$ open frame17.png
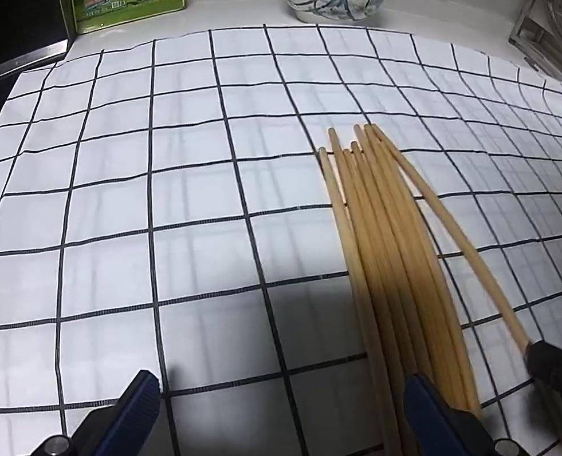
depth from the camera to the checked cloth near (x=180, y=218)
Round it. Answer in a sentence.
The distance between the camera and the checked cloth near (x=180, y=218) comes out to 7 in.

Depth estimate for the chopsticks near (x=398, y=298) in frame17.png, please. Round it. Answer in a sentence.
The chopsticks near (x=398, y=298) in frame17.png appears at a camera distance of 6 in.

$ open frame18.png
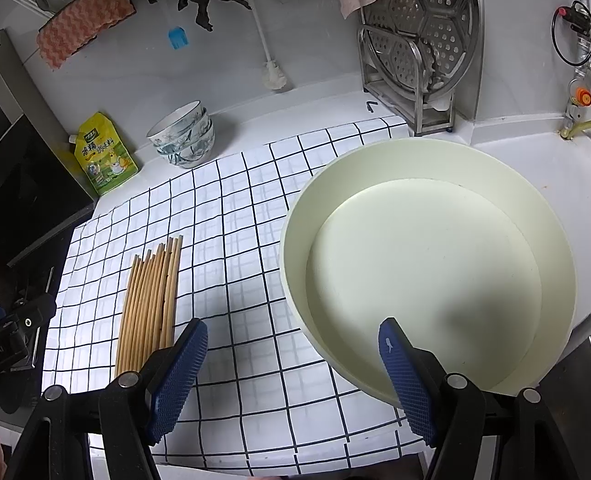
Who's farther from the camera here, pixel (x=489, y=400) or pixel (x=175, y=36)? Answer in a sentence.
From the camera's viewpoint, the farther of pixel (x=489, y=400) and pixel (x=175, y=36) is pixel (x=175, y=36).

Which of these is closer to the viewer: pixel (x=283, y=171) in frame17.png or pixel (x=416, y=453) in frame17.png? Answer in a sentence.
Looking at pixel (x=283, y=171) in frame17.png and pixel (x=416, y=453) in frame17.png, what sits nearer the lens is pixel (x=416, y=453) in frame17.png.

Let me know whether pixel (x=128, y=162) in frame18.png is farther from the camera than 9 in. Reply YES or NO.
YES

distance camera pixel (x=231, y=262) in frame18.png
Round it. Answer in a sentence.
The camera sees pixel (x=231, y=262) in frame18.png at a depth of 14 in.

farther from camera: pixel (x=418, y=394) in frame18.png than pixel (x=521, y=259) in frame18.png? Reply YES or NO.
NO

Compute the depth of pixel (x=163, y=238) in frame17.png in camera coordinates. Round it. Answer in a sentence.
From the look of it, pixel (x=163, y=238) in frame17.png is 6 in from the camera.

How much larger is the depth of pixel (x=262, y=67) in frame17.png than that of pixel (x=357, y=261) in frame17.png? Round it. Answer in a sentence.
Taking pixel (x=357, y=261) in frame17.png as the reference, pixel (x=262, y=67) in frame17.png is farther away by 4 in.

